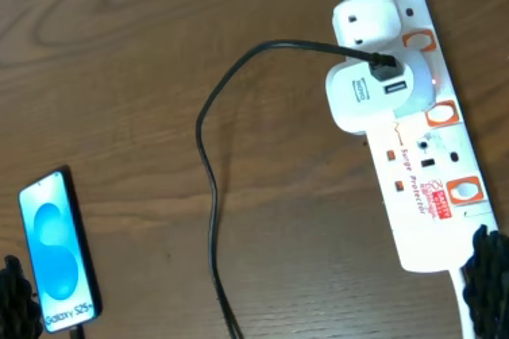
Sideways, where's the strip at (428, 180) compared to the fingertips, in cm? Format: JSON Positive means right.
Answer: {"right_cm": 13.0}
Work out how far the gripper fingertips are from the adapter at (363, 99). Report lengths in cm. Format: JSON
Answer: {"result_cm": 22.2}
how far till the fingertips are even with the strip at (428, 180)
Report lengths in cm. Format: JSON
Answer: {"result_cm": 18.6}
